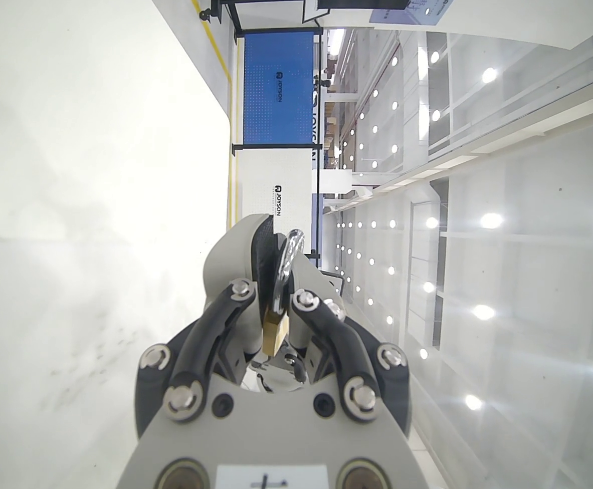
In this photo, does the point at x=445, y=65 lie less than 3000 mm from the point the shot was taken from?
no
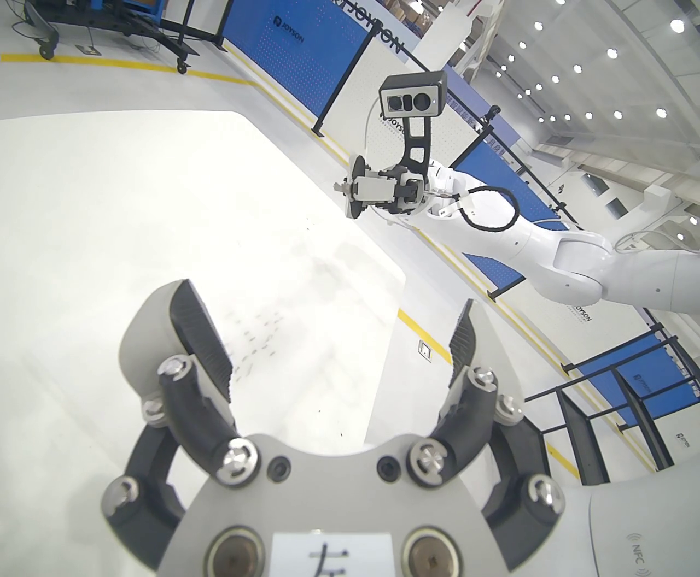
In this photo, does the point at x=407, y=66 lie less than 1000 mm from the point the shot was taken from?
no
